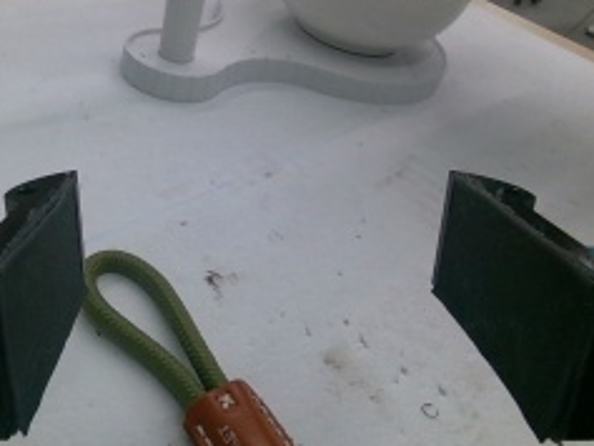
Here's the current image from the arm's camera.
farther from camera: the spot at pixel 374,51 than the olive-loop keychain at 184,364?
Yes.
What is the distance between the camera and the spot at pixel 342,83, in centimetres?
33.6 centimetres.
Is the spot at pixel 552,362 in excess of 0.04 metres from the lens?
Yes.
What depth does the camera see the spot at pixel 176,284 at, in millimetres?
192 millimetres.
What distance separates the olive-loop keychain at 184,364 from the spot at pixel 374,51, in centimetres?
25.8 centimetres.
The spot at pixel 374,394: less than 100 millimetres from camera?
No.
